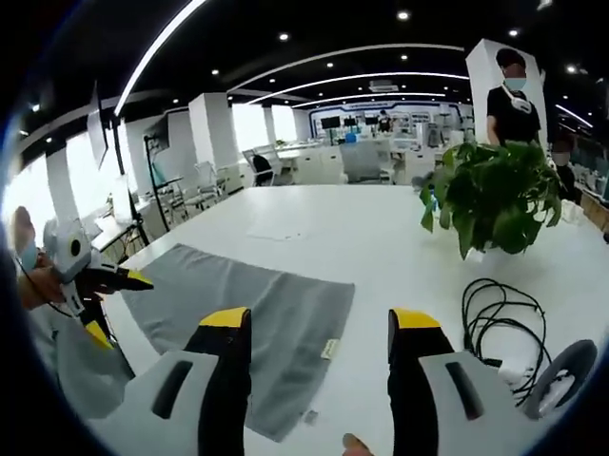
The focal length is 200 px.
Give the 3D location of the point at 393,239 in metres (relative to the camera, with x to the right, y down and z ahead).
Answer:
(0.225, 0.052, 0.544)

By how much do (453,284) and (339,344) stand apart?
27.5cm

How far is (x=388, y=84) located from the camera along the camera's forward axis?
16.060 ft

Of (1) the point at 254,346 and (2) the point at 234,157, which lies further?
(2) the point at 234,157

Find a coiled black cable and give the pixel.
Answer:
(500, 308)

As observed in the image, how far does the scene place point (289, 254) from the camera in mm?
552

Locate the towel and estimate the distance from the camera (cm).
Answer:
(257, 300), 39.5 cm

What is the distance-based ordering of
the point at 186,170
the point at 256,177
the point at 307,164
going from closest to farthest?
the point at 256,177, the point at 307,164, the point at 186,170

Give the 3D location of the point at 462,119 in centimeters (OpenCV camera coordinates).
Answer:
(441.9, -306.8, 417.9)

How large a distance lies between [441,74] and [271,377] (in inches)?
235.78

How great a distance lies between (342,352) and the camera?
0.268 metres

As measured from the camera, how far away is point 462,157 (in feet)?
1.107

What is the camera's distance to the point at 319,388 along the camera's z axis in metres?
0.215

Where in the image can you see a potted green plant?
(494, 195)

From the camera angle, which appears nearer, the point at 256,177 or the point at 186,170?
the point at 256,177

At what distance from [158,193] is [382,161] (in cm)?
300.6

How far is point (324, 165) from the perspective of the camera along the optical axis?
2.822m

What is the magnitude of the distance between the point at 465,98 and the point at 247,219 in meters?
7.412

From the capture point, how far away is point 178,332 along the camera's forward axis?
30.3cm

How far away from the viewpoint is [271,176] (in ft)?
9.034
